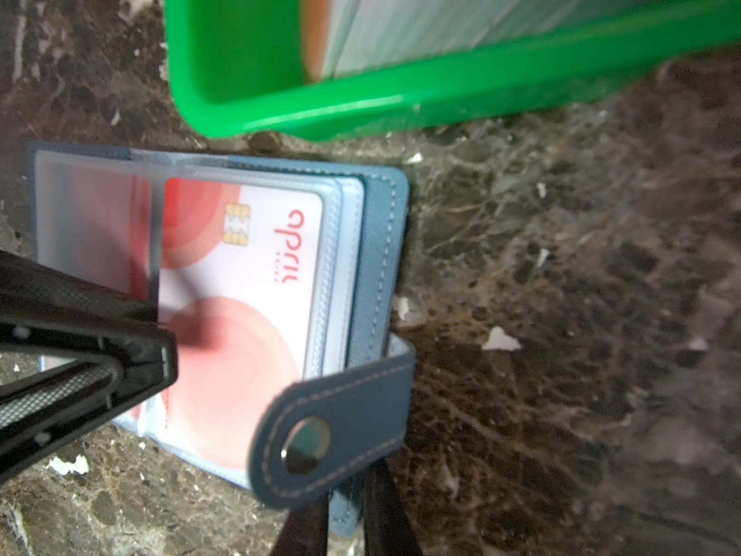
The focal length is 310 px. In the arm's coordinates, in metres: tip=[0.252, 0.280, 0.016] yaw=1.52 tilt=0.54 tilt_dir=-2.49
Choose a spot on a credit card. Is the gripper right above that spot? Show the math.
Credit card: at (240, 233)
Spot straight below the gripper: (351, 456)
Gap right in the image ≈ -0.031 m
Gap up in the image ≈ 0.065 m
Image right, in the arm's axes = (cos(yaw), sin(yaw)) = (cos(1.52), sin(1.52)) = (0.051, 0.999)
Image up, in the arm's axes = (-sin(yaw), cos(yaw)) = (-0.999, 0.051)
Move = gap right × image right + gap up × image up = -0.031 × (0.051, 0.999) + 0.065 × (-0.999, 0.051) = (-0.067, -0.028) m
Goal = tip + move = (0.252, 0.280) + (-0.067, -0.028) = (0.185, 0.252) m
Distance to move = √((-0.067)² + (-0.028)²) = 0.073 m
Lined up (within 0.02 m)? 0.073 ≥ 0.02, so no
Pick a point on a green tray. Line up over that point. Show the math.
Green tray: at (240, 90)
Spot straight below the gripper: (351, 456)
Gap right in the image ≈ -0.013 m
Gap up in the image ≈ 0.091 m
Image right, in the arm's axes = (cos(yaw), sin(yaw)) = (cos(1.52), sin(1.52)) = (0.051, 0.999)
Image up, in the arm's axes = (-sin(yaw), cos(yaw)) = (-0.999, 0.051)
Move = gap right × image right + gap up × image up = -0.013 × (0.051, 0.999) + 0.091 × (-0.999, 0.051) = (-0.092, -0.008) m
Goal = tip + move = (0.252, 0.280) + (-0.092, -0.008) = (0.160, 0.272) m
Distance to move = √((-0.092)² + (-0.008)²) = 0.092 m
Lined up before moving (within 0.02 m)? 0.092 ≥ 0.02, so no
